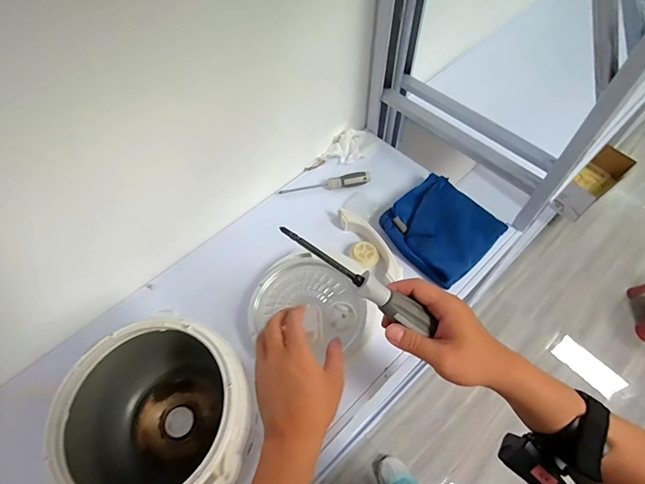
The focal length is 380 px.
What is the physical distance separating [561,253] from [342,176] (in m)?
1.587

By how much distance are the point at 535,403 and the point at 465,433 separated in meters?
1.151

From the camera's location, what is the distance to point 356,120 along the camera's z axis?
86.0cm

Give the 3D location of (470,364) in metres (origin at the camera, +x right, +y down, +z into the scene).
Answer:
(0.141, 0.117, 0.364)

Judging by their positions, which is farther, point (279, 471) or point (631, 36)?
point (631, 36)

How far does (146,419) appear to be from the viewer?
1.593ft

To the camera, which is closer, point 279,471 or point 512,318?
point 279,471

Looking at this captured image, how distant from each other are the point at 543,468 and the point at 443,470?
1.189m

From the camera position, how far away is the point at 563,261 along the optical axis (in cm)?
188.6

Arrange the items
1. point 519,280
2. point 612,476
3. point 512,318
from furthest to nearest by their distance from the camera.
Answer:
point 519,280
point 512,318
point 612,476

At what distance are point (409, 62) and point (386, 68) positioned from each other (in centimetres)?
5.5

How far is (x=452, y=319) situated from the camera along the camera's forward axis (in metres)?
0.372

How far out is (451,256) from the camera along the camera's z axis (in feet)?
2.205

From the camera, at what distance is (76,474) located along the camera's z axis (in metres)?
0.384

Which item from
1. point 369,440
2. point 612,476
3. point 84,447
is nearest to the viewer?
point 612,476

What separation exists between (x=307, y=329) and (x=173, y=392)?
7.94 inches

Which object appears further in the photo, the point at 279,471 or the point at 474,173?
the point at 474,173

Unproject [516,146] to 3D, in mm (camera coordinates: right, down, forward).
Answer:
(364, -180, 717)

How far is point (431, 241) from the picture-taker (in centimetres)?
68.5

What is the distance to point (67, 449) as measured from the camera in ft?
1.280

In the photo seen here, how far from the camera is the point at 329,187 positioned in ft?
2.549

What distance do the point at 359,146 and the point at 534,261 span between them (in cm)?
149.5

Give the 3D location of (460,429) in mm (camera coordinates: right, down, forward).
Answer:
(489, 664, 1353)
